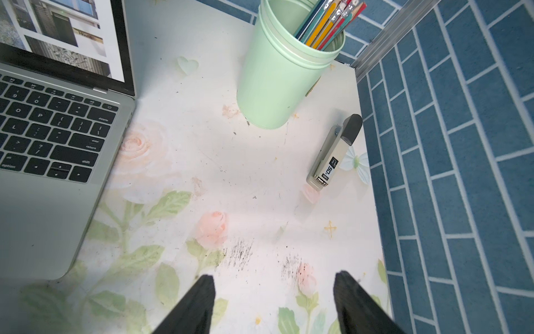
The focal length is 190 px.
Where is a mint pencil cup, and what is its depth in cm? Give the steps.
Pixel: (277, 81)
Edges: (247, 52), (322, 73)
Size in the image = sqrt((322 - 247)^2 + (73 - 52)^2) = 78 px
Physical size: about 10.6 cm
Distance from the camera = focal length * physical size / size in the image = 190 * 10.6 / 78 = 25.8 cm
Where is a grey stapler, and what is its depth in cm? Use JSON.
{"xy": [332, 153], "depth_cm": 33.0}
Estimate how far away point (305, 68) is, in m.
0.230
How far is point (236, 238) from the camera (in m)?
0.271
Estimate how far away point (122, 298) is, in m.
0.210
